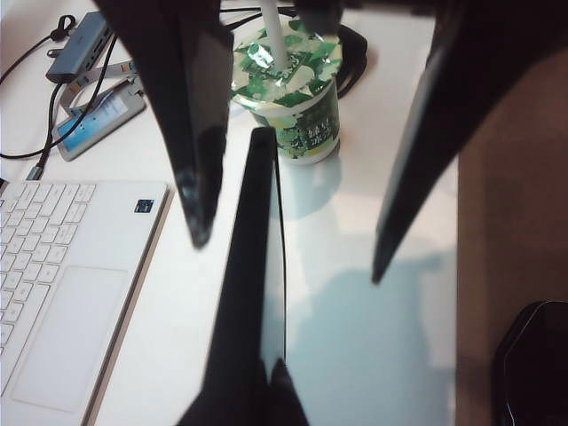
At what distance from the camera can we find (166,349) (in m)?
0.317

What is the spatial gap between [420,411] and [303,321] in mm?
96

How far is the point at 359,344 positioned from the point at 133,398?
0.175 metres

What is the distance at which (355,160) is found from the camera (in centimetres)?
35.8

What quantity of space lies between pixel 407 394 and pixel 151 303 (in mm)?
212

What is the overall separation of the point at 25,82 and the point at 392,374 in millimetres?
597

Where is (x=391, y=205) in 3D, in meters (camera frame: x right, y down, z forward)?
(0.029, -0.002, 0.116)

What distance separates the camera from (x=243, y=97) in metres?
0.294

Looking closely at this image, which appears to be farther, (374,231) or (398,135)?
(398,135)

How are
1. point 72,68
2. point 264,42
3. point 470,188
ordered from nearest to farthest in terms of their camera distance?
point 264,42
point 72,68
point 470,188

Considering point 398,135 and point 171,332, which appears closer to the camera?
point 171,332

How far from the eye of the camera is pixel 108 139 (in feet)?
1.493

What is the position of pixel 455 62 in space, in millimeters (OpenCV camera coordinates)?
(40, -37, 98)

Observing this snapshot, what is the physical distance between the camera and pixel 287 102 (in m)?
0.281

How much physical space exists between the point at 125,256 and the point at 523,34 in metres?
0.348

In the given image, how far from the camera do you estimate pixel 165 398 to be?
0.299 metres

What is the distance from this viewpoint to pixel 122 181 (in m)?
0.410

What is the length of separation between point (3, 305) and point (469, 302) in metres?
0.881

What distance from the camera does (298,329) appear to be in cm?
29.8

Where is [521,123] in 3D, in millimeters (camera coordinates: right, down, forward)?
(659, -259, 1162)

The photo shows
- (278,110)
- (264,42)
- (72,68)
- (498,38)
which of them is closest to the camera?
(498,38)

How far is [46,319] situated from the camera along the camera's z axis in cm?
35.1

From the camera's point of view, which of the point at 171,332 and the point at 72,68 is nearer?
the point at 171,332
